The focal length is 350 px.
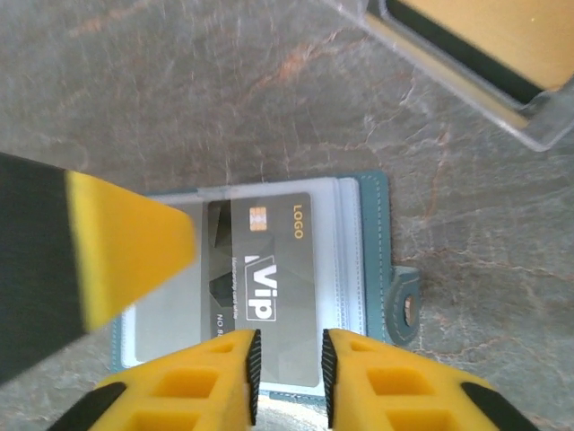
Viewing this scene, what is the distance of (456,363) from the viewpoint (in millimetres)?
140

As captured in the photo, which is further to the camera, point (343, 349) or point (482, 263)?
point (482, 263)

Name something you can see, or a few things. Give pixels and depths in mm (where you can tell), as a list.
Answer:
- grey marbled worktop (179,99): 208 mm
- snap (405,310)
- orange card (511,34): 116 mm
- small teal-blue bifold card holder (380,242): 150 mm

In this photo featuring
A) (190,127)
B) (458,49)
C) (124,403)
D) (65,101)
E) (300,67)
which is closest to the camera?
(124,403)

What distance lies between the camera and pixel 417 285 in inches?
5.74

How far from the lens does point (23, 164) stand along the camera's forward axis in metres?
0.07

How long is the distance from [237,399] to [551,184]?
0.14 meters

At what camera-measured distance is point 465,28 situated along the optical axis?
128 millimetres

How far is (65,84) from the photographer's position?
0.824 feet

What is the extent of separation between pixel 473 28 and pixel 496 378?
0.433 ft

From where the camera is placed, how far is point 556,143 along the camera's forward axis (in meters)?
0.13

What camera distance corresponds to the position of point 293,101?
17.9cm

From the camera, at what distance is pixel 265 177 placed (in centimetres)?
18.1

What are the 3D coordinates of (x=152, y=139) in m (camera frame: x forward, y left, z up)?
(0.214, 0.084, 0.045)

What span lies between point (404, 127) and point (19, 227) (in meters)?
0.14

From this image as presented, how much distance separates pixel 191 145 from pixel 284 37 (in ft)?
0.26

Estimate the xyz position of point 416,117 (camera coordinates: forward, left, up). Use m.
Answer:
(0.155, -0.056, 0.042)

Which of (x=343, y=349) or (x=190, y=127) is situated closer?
(x=343, y=349)
